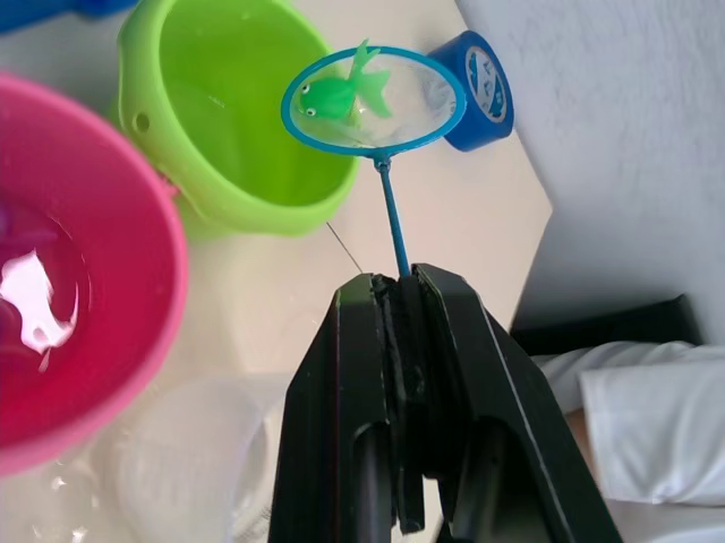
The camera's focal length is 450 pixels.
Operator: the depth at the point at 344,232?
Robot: about 0.353 meters
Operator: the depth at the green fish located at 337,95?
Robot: about 0.206 meters
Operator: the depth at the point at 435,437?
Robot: about 0.063 meters
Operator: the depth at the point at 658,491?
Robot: about 0.607 meters
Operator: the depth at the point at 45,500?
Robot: about 0.187 meters
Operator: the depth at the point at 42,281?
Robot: about 0.188 meters
